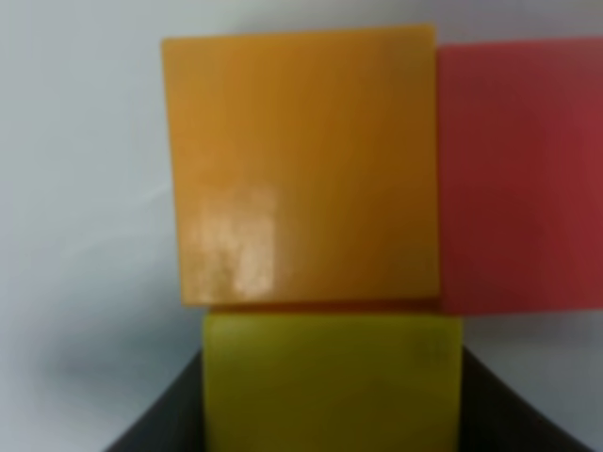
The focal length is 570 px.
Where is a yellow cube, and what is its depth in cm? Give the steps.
Location: (332, 381)
Endpoints: (203, 382), (460, 382)
Span in pixels = 460 − 203 = 257 px
True span ≈ 4.3 cm
Depth = focal length × true span ÷ span in pixels = 570 × 4.3 ÷ 257 = 9.5 cm
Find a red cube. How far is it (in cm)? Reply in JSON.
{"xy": [520, 173], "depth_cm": 8.9}
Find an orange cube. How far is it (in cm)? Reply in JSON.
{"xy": [301, 165], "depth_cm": 8.9}
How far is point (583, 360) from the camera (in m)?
0.117
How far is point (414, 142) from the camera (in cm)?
8.8
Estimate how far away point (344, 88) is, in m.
0.087
